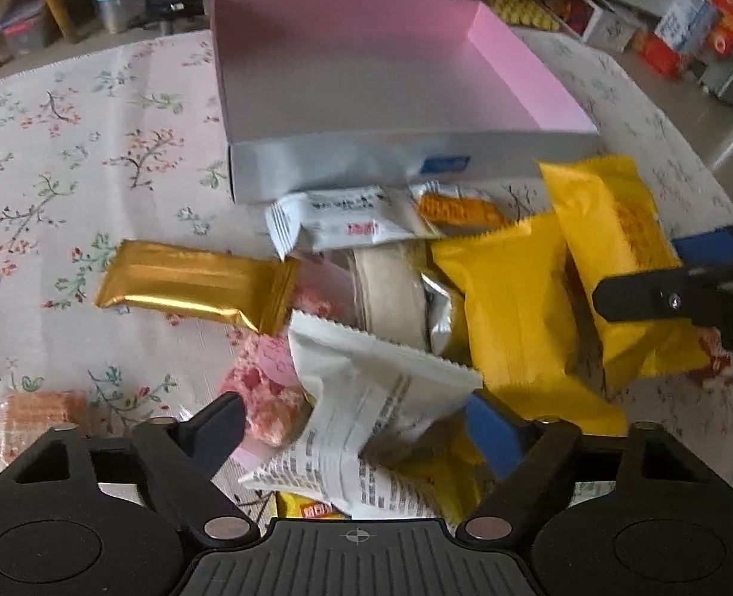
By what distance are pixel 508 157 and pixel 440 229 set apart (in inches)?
3.51

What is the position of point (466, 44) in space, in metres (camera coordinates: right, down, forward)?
(0.098, -0.245, 0.375)

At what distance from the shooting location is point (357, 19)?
336 millimetres

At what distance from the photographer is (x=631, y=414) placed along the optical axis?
0.719 ft

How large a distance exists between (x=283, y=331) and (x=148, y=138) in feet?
0.57

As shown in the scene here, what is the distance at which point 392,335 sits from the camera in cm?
19.6

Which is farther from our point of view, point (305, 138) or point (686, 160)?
point (686, 160)

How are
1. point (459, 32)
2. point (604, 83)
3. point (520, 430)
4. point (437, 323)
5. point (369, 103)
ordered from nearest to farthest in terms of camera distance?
point (520, 430) → point (437, 323) → point (369, 103) → point (459, 32) → point (604, 83)

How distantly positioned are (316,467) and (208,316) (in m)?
0.09

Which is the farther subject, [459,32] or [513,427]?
[459,32]

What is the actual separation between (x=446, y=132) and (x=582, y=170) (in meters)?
0.08

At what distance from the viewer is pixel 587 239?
181mm

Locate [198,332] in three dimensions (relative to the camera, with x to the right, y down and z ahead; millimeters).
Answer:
(-81, 17, 203)

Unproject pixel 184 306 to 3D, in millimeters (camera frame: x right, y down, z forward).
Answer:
(-81, 4, 186)

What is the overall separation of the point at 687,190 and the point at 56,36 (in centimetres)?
125.1

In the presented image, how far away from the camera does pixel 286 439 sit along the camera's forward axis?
0.17 metres

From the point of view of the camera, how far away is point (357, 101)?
30.0 cm

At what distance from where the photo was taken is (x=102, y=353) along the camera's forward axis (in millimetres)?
188

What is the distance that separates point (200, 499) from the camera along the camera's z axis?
68mm

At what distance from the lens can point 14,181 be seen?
0.22 m

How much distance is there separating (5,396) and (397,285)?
0.677 ft

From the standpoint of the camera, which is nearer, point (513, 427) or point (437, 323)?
point (513, 427)

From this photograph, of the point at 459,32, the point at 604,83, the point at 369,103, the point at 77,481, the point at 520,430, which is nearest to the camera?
the point at 77,481
